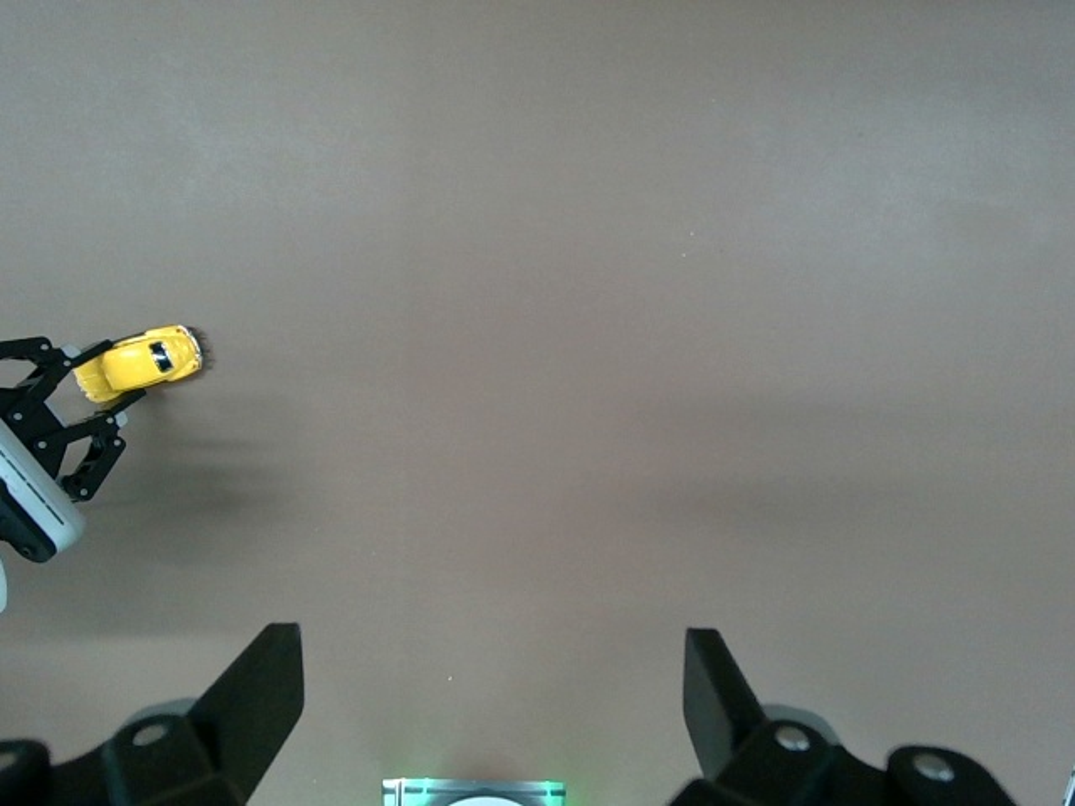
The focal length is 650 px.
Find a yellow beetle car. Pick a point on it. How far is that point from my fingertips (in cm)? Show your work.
Where the fingertips would meet: pixel (498, 642), depth ≈ 16.4 cm
Yellow beetle car: pixel (155, 356), depth ≈ 53.4 cm
Ahead = object depth − fingertip depth = 53.4 − 16.4 = 37.0 cm
Right of the fingertips ≈ -30.9 cm
Down from the fingertips ≈ -10.0 cm
Distance = √(ahead² + right² + down²) = √(37.0² + (-30.9)² + (-10.0)²) = 49.2 cm
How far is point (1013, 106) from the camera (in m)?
0.55
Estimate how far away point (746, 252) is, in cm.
57.5
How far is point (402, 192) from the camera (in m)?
0.55
